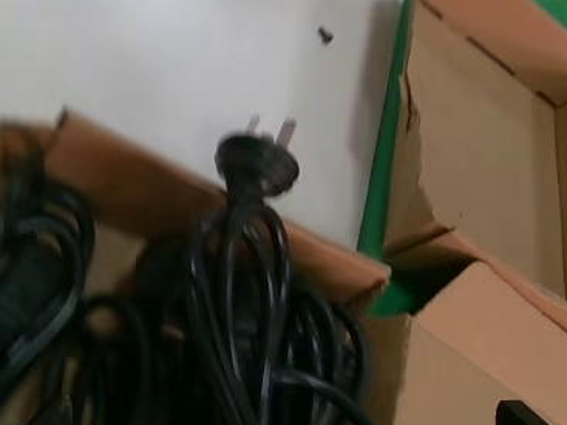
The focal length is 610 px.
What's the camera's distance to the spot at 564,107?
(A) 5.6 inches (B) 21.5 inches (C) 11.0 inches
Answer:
B
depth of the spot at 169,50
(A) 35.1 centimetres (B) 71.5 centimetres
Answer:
A
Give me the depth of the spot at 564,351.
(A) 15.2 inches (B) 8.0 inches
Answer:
A
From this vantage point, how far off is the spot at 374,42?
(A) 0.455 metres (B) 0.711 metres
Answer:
A
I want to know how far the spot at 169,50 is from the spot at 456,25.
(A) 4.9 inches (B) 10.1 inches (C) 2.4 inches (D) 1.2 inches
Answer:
B
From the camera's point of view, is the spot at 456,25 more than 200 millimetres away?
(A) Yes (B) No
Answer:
A
